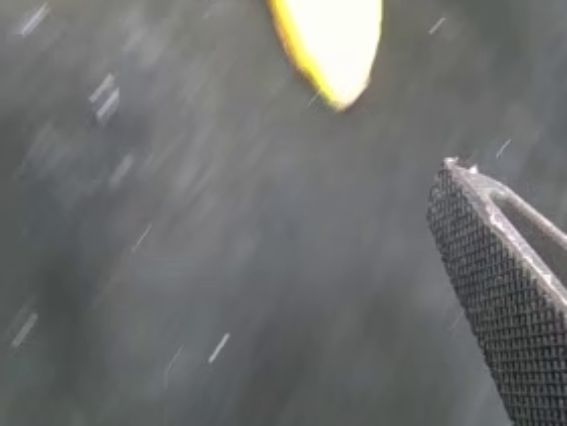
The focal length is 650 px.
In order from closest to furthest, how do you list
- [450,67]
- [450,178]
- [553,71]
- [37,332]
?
[450,178]
[37,332]
[450,67]
[553,71]

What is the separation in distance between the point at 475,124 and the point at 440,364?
104mm

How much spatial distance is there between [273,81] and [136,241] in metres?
0.085

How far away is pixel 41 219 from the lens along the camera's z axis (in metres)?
0.190

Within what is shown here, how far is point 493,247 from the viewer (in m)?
0.110

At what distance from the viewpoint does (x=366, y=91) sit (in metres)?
0.271

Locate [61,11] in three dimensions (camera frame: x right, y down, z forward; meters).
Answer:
(-0.076, -0.070, 0.214)

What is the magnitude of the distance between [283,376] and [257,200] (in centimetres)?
6.0

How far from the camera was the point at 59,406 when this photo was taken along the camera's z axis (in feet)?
0.582

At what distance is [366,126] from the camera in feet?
0.870

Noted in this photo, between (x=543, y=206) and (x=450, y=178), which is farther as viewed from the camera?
(x=543, y=206)

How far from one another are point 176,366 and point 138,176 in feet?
0.205

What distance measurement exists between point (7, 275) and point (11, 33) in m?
0.082

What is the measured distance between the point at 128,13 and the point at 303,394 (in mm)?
144

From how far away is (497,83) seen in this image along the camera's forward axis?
30.9cm

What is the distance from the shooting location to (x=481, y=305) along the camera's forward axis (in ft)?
0.372

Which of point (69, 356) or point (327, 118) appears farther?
point (327, 118)

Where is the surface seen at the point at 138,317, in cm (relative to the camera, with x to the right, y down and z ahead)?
(-4.5, 3.2, 19.7)

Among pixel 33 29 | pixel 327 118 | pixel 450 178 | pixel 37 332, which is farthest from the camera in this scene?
pixel 327 118

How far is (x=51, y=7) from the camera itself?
21.3 cm

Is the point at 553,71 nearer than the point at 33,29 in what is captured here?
No

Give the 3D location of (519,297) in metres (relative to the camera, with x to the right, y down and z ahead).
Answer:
(0.033, 0.012, 0.103)

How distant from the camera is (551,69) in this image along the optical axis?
1.079 ft
